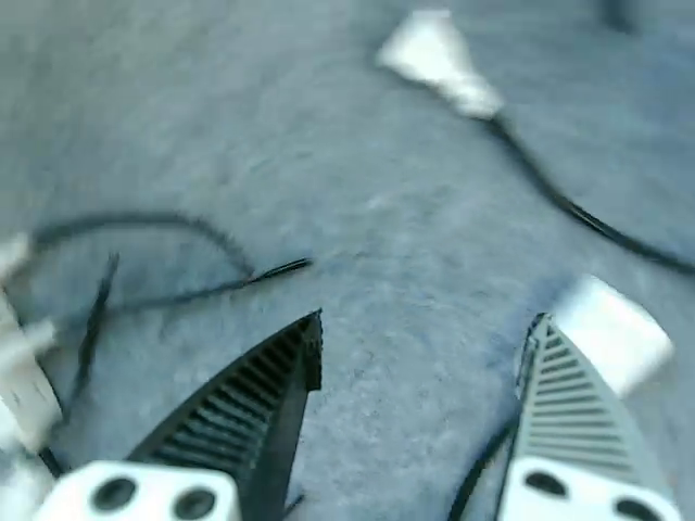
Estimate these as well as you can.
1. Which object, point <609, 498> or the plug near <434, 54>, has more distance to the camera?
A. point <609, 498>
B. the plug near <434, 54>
B.
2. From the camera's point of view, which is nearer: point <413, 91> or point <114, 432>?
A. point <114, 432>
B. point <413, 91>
B.
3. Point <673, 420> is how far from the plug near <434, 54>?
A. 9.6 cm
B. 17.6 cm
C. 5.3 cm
B.
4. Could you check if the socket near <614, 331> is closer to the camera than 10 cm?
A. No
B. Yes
A.
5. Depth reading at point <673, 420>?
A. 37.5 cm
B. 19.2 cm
B.
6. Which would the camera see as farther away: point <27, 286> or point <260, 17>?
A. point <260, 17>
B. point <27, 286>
B.
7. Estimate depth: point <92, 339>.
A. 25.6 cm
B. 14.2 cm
A.
